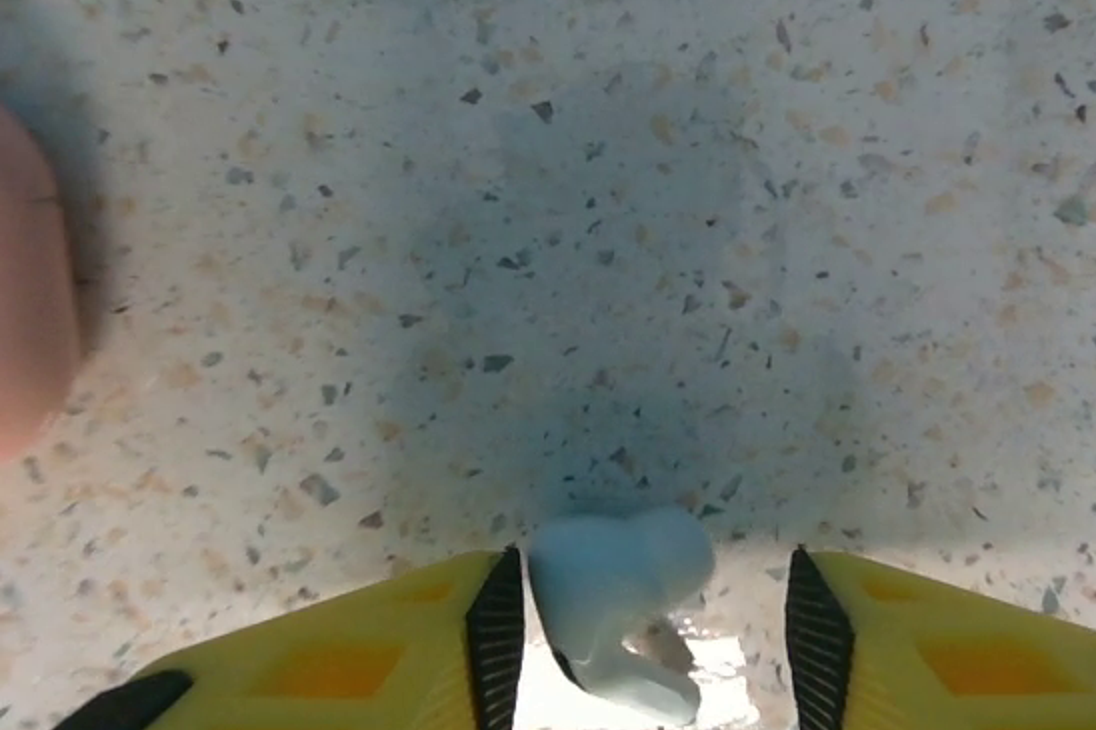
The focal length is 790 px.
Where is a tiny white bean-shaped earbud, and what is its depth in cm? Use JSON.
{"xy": [611, 599], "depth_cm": 8.7}
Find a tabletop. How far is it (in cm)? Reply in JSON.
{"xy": [699, 115], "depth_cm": 9.3}
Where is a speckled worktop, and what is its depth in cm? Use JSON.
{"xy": [803, 115], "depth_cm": 9.4}
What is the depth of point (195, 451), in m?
0.098
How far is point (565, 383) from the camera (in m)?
0.098
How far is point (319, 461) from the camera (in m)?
0.099
